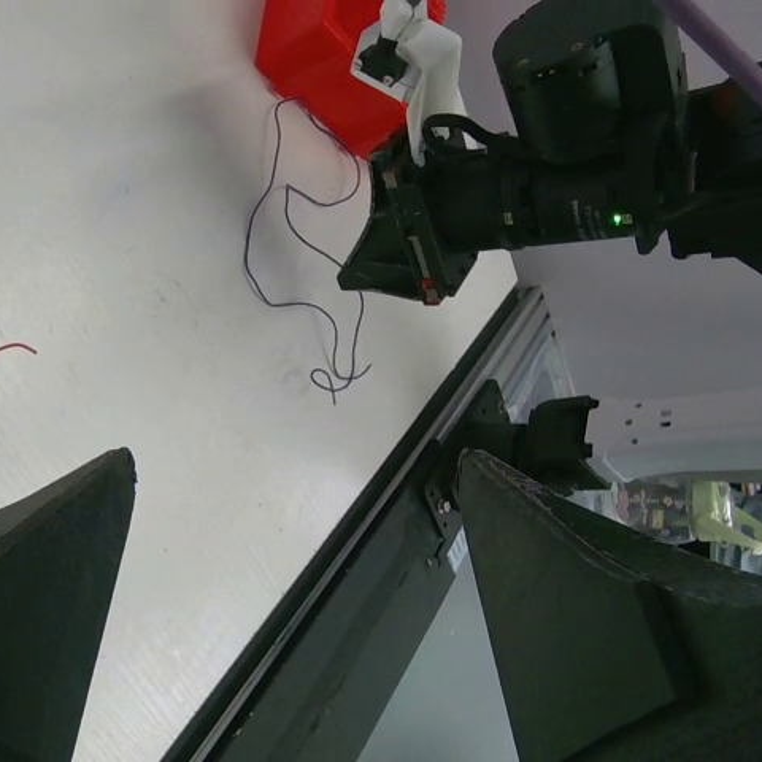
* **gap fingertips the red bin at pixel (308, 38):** 14.9 inches.
